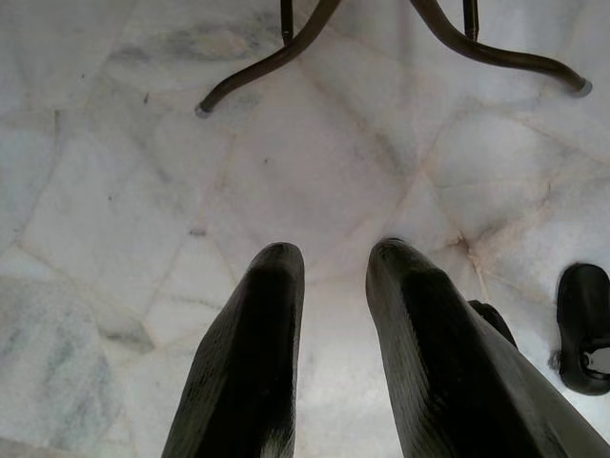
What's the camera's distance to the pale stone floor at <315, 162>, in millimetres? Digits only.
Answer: 694
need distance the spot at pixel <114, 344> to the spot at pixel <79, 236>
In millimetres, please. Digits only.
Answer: 232
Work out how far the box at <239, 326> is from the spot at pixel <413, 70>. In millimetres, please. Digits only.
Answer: Not in the image.
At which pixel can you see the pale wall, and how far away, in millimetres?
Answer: Not in frame.
